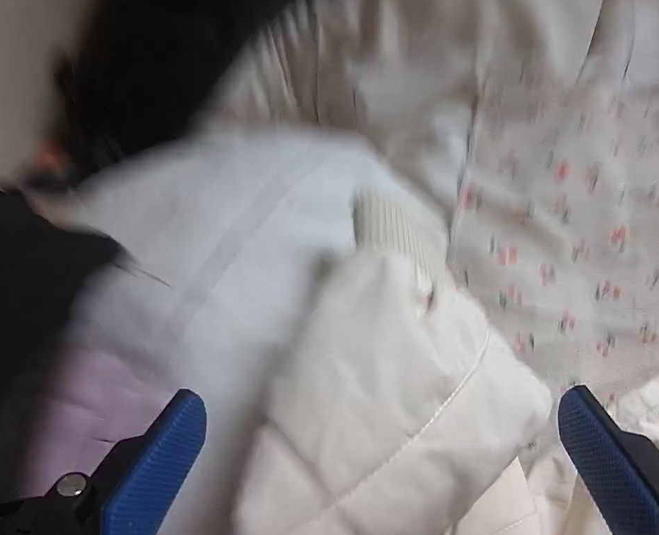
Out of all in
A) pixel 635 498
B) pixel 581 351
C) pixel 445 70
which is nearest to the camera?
pixel 635 498

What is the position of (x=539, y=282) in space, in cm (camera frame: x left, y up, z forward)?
(-9.7, -0.7, 18.3)

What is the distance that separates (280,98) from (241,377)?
165 millimetres

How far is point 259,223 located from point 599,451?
162 mm

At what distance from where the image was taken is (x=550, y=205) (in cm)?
19.2

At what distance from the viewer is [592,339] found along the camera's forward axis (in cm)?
17.1

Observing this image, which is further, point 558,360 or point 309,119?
point 309,119

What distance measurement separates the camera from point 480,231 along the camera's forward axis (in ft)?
0.64

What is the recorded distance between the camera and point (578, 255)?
0.18 metres

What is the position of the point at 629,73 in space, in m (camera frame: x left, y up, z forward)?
(-0.185, 0.125, 0.201)

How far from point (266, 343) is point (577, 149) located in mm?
187

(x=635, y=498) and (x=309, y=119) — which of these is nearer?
(x=635, y=498)

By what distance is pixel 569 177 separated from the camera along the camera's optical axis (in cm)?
19.4

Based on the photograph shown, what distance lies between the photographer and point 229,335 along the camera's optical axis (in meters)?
0.17

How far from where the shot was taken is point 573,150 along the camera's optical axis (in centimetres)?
19.8

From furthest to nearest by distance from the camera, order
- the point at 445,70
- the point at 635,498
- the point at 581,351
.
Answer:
the point at 445,70
the point at 581,351
the point at 635,498

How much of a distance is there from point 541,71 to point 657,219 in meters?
0.11

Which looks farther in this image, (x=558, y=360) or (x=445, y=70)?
(x=445, y=70)

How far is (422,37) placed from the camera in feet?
0.70

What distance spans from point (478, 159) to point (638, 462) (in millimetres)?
174

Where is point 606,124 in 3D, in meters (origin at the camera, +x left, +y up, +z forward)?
(-0.157, 0.084, 0.198)

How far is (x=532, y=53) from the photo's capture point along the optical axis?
0.21 meters

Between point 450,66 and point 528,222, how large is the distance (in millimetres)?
98
